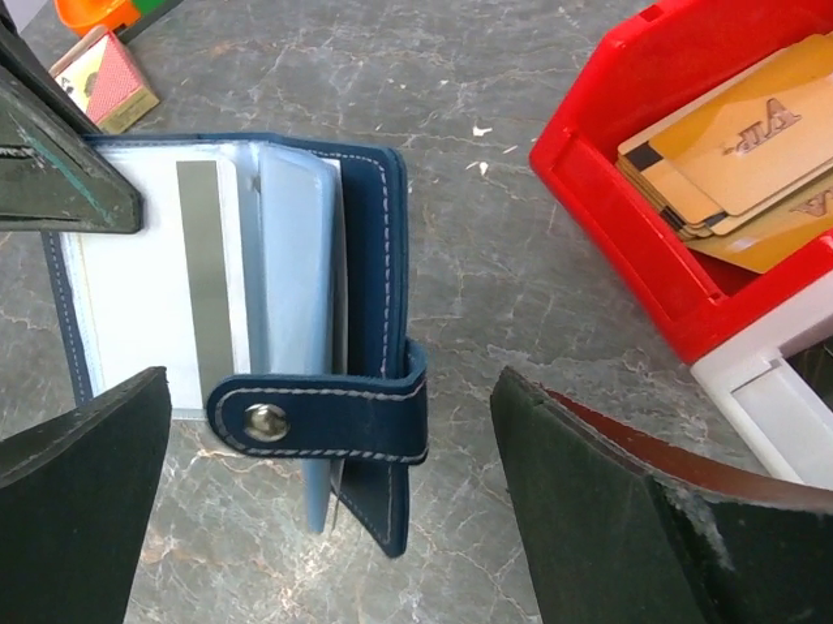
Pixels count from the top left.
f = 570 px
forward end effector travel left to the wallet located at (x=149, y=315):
4 centimetres
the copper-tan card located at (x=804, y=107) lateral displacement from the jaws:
Right by 20 centimetres
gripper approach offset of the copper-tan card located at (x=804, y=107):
14 centimetres
